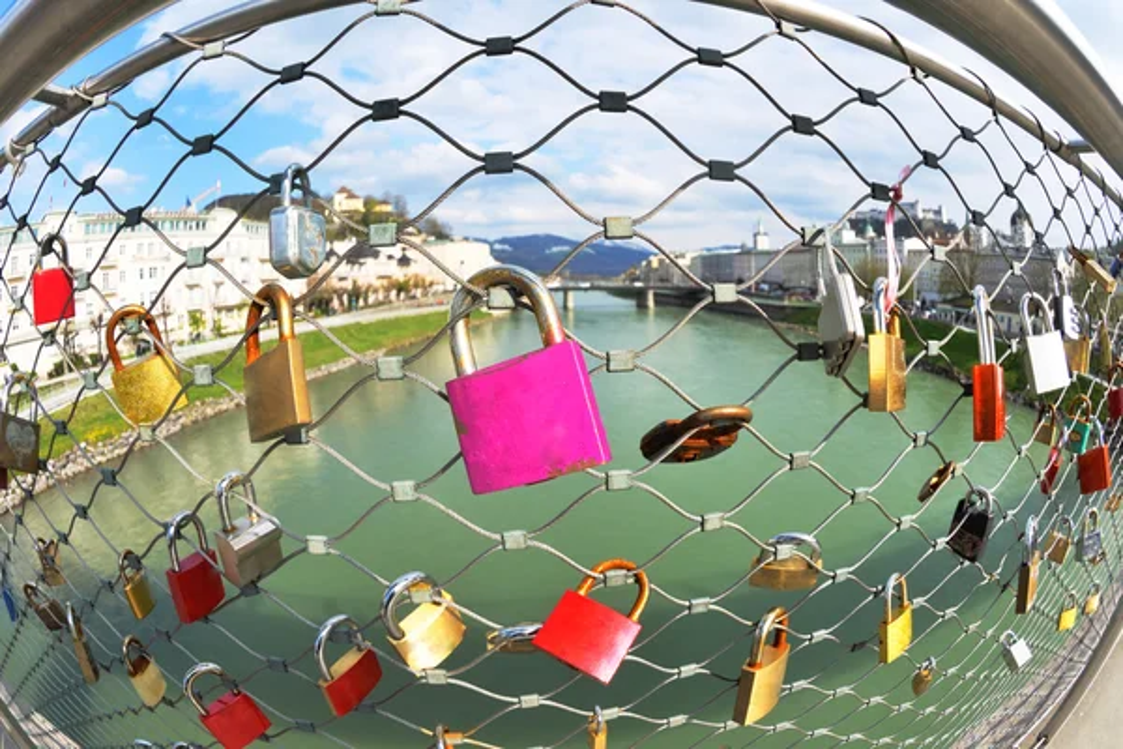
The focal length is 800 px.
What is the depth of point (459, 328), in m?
0.319
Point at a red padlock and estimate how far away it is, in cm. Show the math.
Location: (987, 377)
Opposite edges: (981, 287), (991, 440)
Apparent span = sqrt((991 - 981)**2 + (440 - 287)**2) = 153 px
True span ~ 8.1 cm
Distance = focal length * true span / apparent span = 800 * 8.1 / 153 = 42.4 cm
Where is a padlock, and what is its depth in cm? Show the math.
Location: (523, 399)
Opposite edges: (496, 266), (538, 482)
Apparent span = sqrt((538 - 496)**2 + (482 - 266)**2) = 220 px
True span ~ 8.1 cm
Distance = focal length * true span / apparent span = 800 * 8.1 / 220 = 29.5 cm
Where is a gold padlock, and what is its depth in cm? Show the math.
Location: (274, 371)
Opposite edges: (270, 283), (277, 435)
Apparent span = sqrt((277 - 270)**2 + (435 - 283)**2) = 152 px
True span ~ 6.2 cm
Distance = focal length * true span / apparent span = 800 * 6.2 / 152 = 32.6 cm
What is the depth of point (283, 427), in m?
0.325
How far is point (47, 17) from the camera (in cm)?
28.1
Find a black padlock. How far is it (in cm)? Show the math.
Location: (972, 525)
Opposite edges: (962, 557), (981, 489)
Apparent span = sqrt((981 - 962)**2 + (557 - 489)**2) = 71 px
True span ~ 4.3 cm
Distance = focal length * true span / apparent span = 800 * 4.3 / 71 = 48.5 cm
